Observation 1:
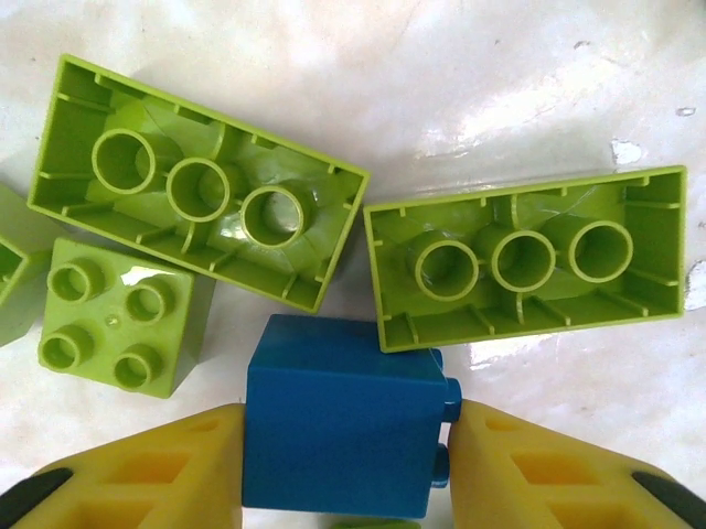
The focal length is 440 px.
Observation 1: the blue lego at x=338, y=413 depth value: 8.4 centimetres
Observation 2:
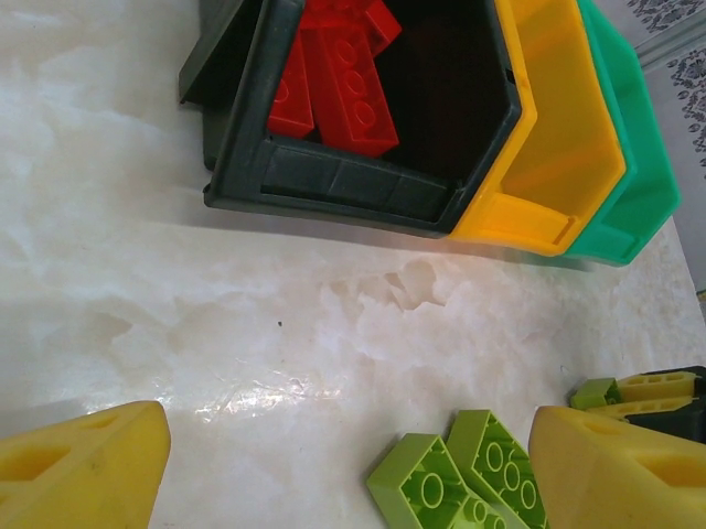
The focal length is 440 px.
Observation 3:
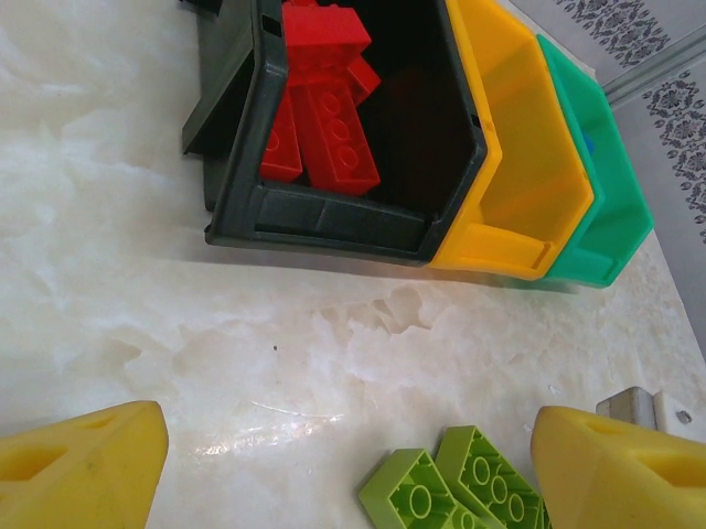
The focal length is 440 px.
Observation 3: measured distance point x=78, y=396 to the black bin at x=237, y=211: 8.2 centimetres
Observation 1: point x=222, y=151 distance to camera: 9.2 centimetres
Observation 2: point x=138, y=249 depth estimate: 14.9 centimetres
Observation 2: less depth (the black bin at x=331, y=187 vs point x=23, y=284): point x=23, y=284
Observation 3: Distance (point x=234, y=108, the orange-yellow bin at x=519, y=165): 22.9 centimetres
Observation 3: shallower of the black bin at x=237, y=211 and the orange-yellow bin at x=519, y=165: the black bin
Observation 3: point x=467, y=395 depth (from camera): 26.4 centimetres
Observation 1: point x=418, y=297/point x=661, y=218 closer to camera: point x=661, y=218
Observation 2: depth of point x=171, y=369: 14.6 centimetres
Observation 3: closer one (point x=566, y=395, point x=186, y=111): point x=186, y=111
